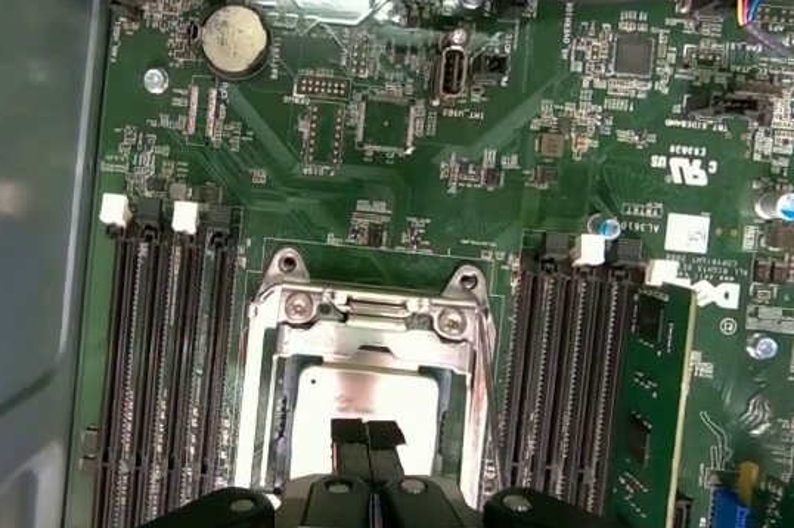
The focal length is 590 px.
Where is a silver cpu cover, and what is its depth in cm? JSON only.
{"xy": [337, 350], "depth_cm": 17.5}
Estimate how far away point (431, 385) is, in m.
0.173
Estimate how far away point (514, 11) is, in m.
0.178
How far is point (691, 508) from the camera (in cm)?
18.1
